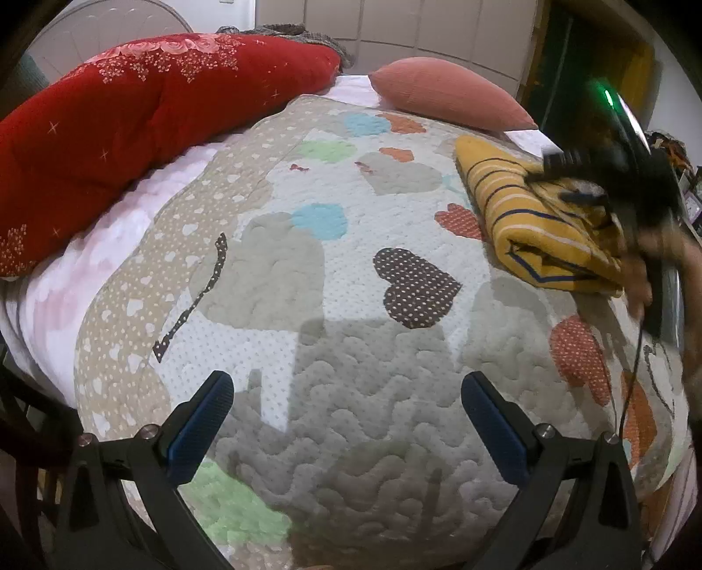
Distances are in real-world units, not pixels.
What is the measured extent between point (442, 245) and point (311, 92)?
2.010ft

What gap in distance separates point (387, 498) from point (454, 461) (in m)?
0.04

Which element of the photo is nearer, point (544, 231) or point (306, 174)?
point (544, 231)

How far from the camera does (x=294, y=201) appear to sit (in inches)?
10.00

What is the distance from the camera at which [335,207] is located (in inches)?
10.06

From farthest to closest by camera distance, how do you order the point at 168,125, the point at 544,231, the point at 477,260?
the point at 168,125, the point at 477,260, the point at 544,231

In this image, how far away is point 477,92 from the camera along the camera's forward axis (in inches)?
17.29

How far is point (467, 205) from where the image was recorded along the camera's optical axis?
0.932ft

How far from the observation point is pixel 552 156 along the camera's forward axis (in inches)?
6.80

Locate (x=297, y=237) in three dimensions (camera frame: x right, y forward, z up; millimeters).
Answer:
(-43, 220, 47)

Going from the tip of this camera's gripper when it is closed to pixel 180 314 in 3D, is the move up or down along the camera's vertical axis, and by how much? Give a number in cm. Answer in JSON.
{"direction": "up", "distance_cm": 2.1}

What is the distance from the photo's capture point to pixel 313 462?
0.12 meters

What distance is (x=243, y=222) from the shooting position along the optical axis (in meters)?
0.23

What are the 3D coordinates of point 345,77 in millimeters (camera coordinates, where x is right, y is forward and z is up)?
(-14, 915, 957)

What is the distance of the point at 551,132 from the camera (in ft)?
6.63

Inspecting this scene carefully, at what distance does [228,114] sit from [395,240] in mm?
370

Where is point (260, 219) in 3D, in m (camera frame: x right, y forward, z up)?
(-0.080, 0.233, 0.069)

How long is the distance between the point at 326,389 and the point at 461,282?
0.451 ft

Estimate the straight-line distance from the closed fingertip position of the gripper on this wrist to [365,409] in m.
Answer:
0.03

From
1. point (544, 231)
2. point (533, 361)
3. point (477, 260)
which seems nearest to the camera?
point (533, 361)

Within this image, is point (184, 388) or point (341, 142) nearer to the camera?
point (184, 388)

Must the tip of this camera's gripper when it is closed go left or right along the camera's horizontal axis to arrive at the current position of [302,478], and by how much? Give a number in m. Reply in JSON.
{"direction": "left", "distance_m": 0.023}

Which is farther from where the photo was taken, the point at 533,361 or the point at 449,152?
the point at 449,152

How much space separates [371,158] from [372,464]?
352 mm

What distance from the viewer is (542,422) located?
13.3 cm

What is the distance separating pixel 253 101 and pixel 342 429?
0.51 m

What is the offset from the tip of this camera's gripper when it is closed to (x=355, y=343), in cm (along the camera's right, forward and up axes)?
(0.5, 3.1, 0.4)
